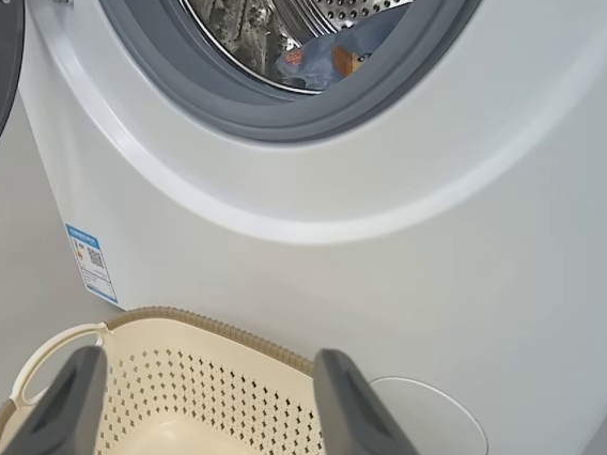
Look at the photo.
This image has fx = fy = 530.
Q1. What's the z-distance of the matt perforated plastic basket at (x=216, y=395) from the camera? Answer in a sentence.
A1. The camera depth at the matt perforated plastic basket at (x=216, y=395) is 18.8 inches.

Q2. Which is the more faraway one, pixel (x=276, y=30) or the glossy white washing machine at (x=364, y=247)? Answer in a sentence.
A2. Between pixel (x=276, y=30) and the glossy white washing machine at (x=364, y=247), the greater distance from the camera belongs to pixel (x=276, y=30).

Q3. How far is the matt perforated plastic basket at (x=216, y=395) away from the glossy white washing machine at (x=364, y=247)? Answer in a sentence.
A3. Measured point to point, the matt perforated plastic basket at (x=216, y=395) and the glossy white washing machine at (x=364, y=247) are 8.5 inches apart.

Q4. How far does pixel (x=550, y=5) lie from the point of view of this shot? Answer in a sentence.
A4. The image puts pixel (x=550, y=5) at a depth of 10.8 inches.

